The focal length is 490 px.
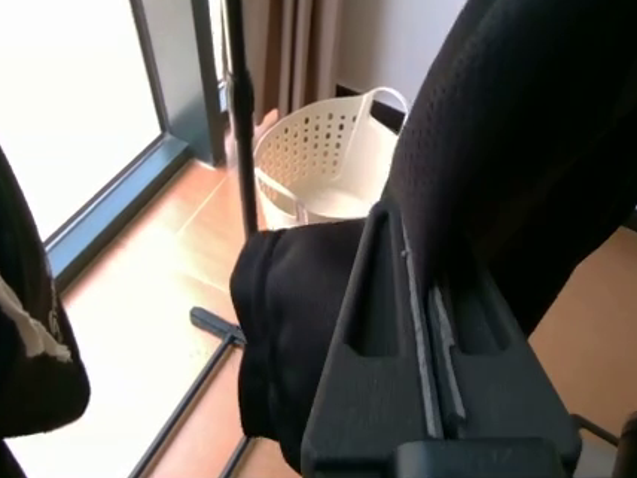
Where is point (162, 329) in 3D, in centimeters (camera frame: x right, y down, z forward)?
(-38.2, 22.6, 125.0)

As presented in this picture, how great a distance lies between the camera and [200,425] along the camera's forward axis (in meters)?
1.123

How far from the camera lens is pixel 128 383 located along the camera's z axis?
1.174 m

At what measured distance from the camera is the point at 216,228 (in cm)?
143.1

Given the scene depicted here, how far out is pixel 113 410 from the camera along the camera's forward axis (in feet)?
3.739

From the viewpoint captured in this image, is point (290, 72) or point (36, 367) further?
point (290, 72)

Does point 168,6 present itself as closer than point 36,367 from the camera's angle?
No

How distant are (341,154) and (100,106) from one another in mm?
631

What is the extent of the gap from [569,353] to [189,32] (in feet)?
4.182

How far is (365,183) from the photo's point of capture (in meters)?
1.426

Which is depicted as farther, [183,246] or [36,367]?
[183,246]

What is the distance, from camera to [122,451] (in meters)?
1.090

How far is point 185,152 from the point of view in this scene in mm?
1524

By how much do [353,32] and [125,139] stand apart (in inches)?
28.71

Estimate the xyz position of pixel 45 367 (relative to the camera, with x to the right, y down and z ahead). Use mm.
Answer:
(-200, 95, 381)

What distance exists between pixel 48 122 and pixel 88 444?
28.66 inches

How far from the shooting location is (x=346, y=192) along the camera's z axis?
144.9 cm

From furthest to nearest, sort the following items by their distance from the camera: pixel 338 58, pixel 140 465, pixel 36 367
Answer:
pixel 338 58 → pixel 140 465 → pixel 36 367

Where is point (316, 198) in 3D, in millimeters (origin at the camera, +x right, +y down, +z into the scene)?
(-3, -121, 1455)

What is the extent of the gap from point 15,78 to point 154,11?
33.9cm

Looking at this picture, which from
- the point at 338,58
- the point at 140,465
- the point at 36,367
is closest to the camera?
the point at 36,367

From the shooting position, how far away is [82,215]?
1359 millimetres

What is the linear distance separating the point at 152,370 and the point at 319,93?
920 mm
